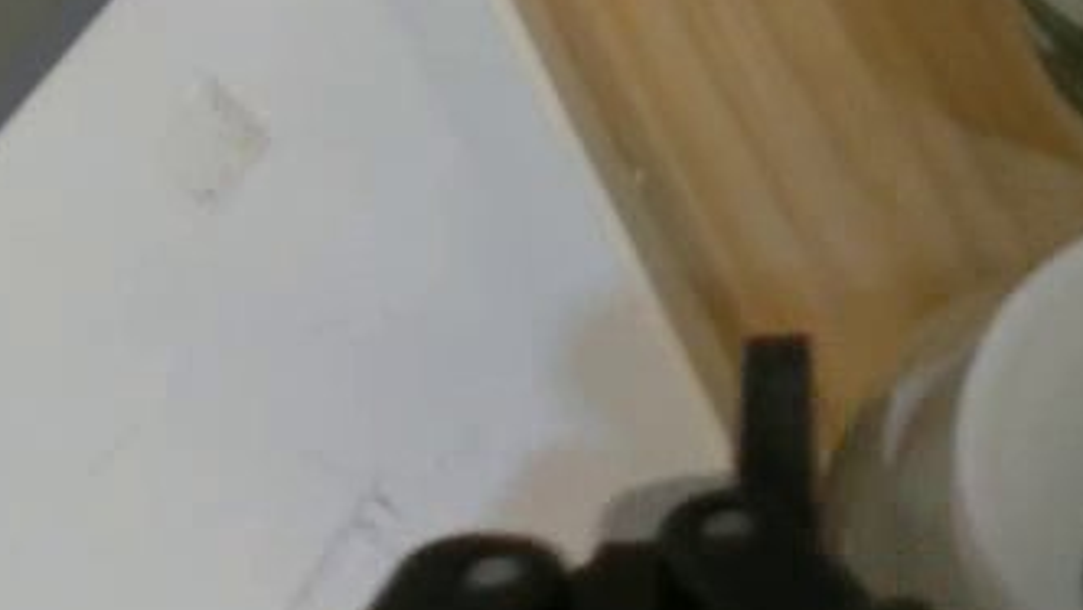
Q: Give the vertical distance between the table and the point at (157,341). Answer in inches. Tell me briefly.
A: Its height is 0.0 in.
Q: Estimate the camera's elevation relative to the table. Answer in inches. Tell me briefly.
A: The camera is at 12.8 in.
